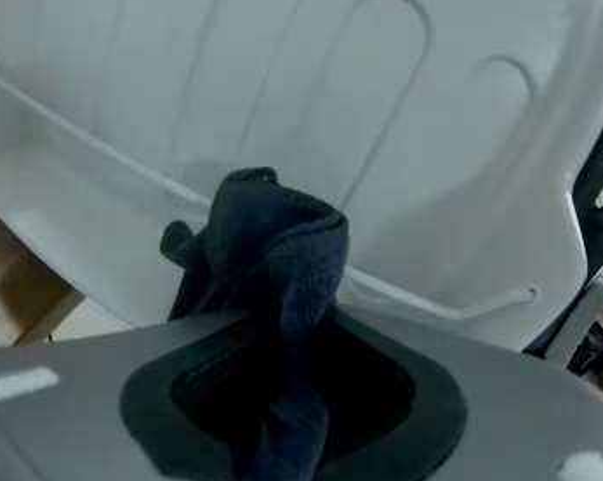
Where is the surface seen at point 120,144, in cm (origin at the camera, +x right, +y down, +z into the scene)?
(-10.1, -4.8, 12.1)

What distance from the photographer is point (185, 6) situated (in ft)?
0.251

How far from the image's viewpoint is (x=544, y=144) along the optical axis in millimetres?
82

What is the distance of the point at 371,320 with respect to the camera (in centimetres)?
8.9

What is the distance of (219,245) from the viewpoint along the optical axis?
11.4 cm

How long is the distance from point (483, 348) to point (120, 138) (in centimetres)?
18.3

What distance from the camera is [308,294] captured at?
9.6 centimetres

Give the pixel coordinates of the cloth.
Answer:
[271, 276]

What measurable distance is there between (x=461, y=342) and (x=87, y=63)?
207 millimetres

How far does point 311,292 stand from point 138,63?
13.0 cm

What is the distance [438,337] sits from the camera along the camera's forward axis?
7.8 centimetres

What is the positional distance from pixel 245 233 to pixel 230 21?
3.51 inches

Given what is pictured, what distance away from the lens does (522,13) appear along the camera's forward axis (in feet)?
0.187

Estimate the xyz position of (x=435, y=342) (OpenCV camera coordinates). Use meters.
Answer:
(0.040, 0.032, 0.076)

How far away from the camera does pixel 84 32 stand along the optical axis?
0.087 m

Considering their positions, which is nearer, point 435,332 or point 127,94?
point 435,332

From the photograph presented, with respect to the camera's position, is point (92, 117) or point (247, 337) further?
point (92, 117)

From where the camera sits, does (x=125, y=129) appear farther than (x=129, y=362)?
Yes
